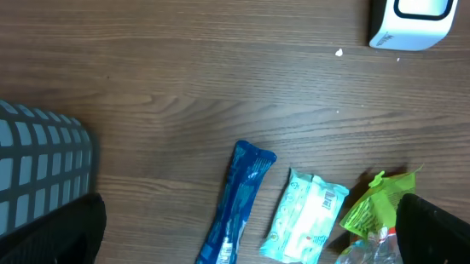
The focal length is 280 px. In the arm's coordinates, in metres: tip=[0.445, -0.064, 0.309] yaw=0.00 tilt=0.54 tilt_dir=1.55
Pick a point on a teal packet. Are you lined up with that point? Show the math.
Teal packet: at (312, 198)
Going straight down, the gripper lands at: (243, 153)
Error right in the image ≈ 0.094 m
Error up in the image ≈ -0.059 m
Image right, in the arm's axes = (cos(yaw), sin(yaw)) = (cos(0.00), sin(0.00)) = (1.000, 0.000)
Image up, in the arm's axes = (-sin(yaw), cos(yaw)) = (0.000, 1.000)
Move = error right × image right + error up × image up = 0.094 × (1.000, 0.000) + (-0.059) × (0.000, 1.000) = (0.094, -0.059) m
Target = tip + move = (0.445, -0.064) + (0.094, -0.059) = (0.539, -0.123) m
Distance to move = √(0.094² + (-0.059)²) = 0.111 m
Lined up (within 0.02 m)? 0.111 ≥ 0.02, so no
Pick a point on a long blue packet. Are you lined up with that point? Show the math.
Long blue packet: at (254, 160)
Going straight down, the gripper lands at: (243, 153)
Error right in the image ≈ 0.015 m
Error up in the image ≈ -0.008 m
Image right, in the arm's axes = (cos(yaw), sin(yaw)) = (cos(0.00), sin(0.00)) = (1.000, 0.000)
Image up, in the arm's axes = (-sin(yaw), cos(yaw)) = (0.000, 1.000)
Move = error right × image right + error up × image up = 0.015 × (1.000, 0.000) + (-0.008) × (0.000, 1.000) = (0.015, -0.008) m
Target = tip + move = (0.445, -0.064) + (0.015, -0.008) = (0.460, -0.072) m
Distance to move = √(0.015² + (-0.008)²) = 0.017 m
Lined up (within 0.02 m)? 0.017 < 0.02, so yes
